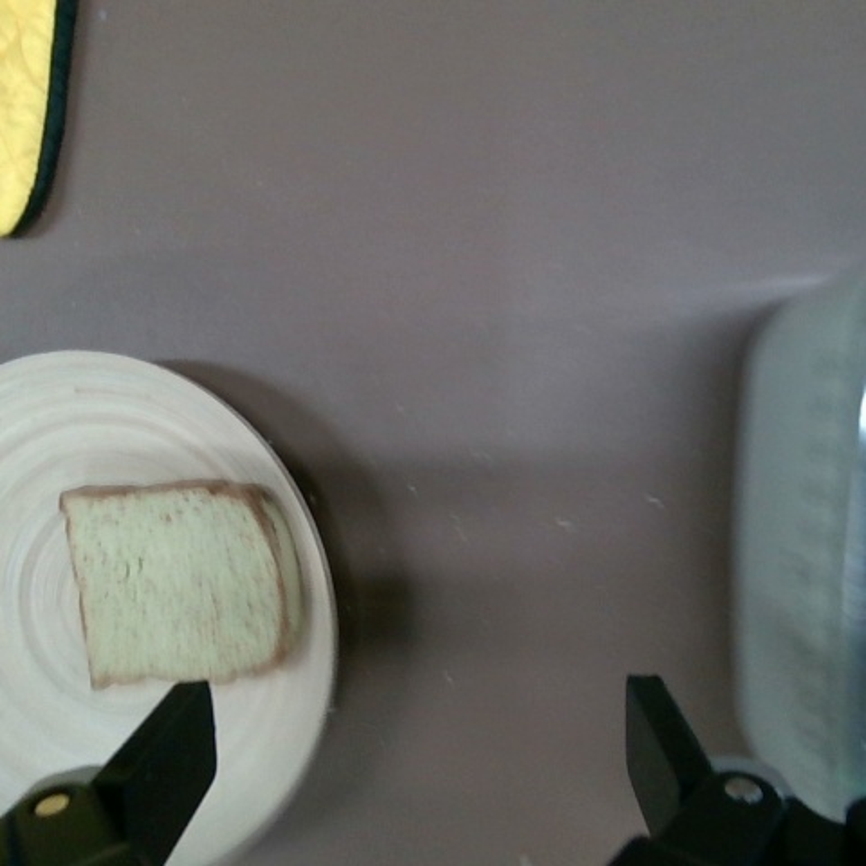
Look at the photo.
Query: Looking at the image, how far left or right of the fingertips is the slice?
(A) 14.2 cm to the left
(B) 14.2 cm to the right
Result: A
Query: Depth to the slice, please.
(A) 38.7 cm
(B) 77.7 cm
(C) 156.1 cm
Result: A
